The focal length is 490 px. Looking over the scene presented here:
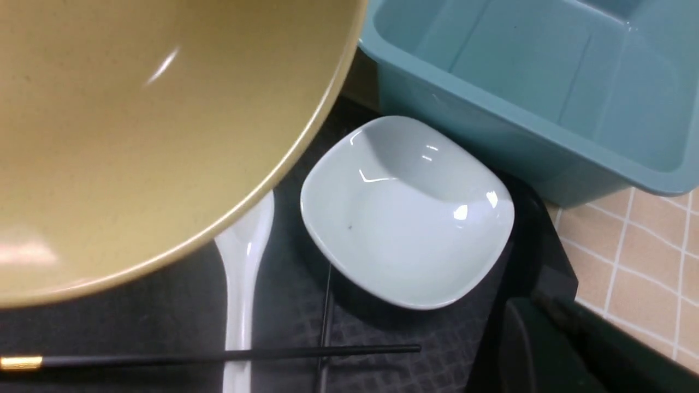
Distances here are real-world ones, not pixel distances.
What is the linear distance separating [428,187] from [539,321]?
278 mm

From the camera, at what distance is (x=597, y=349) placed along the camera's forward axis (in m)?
0.077

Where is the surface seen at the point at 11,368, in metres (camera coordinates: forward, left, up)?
(0.269, 0.189, -0.089)

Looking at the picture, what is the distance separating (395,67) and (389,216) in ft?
0.336

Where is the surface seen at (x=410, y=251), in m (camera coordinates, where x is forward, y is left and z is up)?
(0.337, -0.035, -0.031)

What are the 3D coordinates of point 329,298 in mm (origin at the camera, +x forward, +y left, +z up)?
(316, 19, -59)

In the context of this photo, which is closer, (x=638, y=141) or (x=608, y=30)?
(x=638, y=141)

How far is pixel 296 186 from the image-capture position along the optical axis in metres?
0.352

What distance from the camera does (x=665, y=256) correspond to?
37.7 centimetres

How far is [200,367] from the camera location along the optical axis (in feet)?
0.937

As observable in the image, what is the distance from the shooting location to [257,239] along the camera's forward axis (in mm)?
314

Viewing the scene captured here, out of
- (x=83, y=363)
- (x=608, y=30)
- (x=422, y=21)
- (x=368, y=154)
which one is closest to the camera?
(x=83, y=363)

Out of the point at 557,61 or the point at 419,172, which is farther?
the point at 557,61

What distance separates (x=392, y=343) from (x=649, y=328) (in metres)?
0.184

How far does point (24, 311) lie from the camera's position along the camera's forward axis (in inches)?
11.23

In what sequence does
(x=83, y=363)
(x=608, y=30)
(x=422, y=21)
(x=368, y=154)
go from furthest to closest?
(x=608, y=30) → (x=422, y=21) → (x=368, y=154) → (x=83, y=363)

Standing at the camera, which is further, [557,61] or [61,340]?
[557,61]

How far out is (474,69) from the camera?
1.438 feet

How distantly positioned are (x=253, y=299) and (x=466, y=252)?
0.140 metres

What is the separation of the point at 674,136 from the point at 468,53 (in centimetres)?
18.6

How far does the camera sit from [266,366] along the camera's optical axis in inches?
11.45

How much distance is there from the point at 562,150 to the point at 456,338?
13.3 cm

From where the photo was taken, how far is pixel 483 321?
32.5cm
